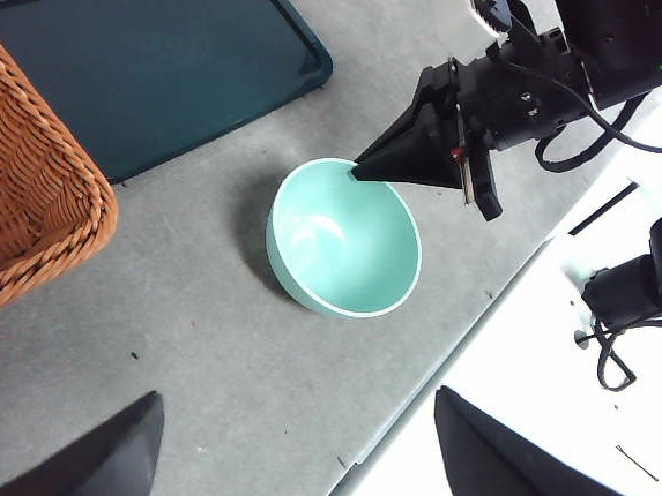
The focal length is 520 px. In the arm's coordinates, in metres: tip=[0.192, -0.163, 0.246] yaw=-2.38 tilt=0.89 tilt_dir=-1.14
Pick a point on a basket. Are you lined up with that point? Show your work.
Basket: at (15, 196)
Spot straight below the gripper: (163, 488)
Error right in the image: about -0.112 m
Error up in the image: about 0.162 m
Image right, in the arm's axes = (cos(yaw), sin(yaw)) = (cos(-2.38), sin(-2.38)) = (-0.724, -0.690)
Image up, in the arm's axes = (-sin(yaw), cos(yaw)) = (0.690, -0.724)
Move = error right * image right + error up * image up = -0.112 * (-0.724, -0.690) + 0.162 * (0.690, -0.724) = (0.193, -0.040) m
Target = tip + move = (0.192, -0.163) + (0.193, -0.040) = (0.385, -0.203) m
Distance to move = sqrt(0.193^2 + (-0.040)^2) = 0.197 m
Lined up (within 0.02 m)? 0.197 >= 0.02, so no
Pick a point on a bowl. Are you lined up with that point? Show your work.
Bowl: at (343, 237)
Spot straight below the gripper: (163, 488)
Error right in the image: about 0.122 m
Error up in the image: about 0.195 m
Image right, in the arm's axes = (cos(yaw), sin(yaw)) = (cos(-2.38), sin(-2.38)) = (-0.724, -0.690)
Image up, in the arm's axes = (-sin(yaw), cos(yaw)) = (0.690, -0.724)
Move = error right * image right + error up * image up = 0.122 * (-0.724, -0.690) + 0.195 * (0.690, -0.724) = (0.046, -0.225) m
Target = tip + move = (0.192, -0.163) + (0.046, -0.225) = (0.238, -0.388) m
Distance to move = sqrt(0.046^2 + (-0.225)^2) = 0.230 m
Lined up (within 0.02 m)? 0.230 >= 0.02, so no
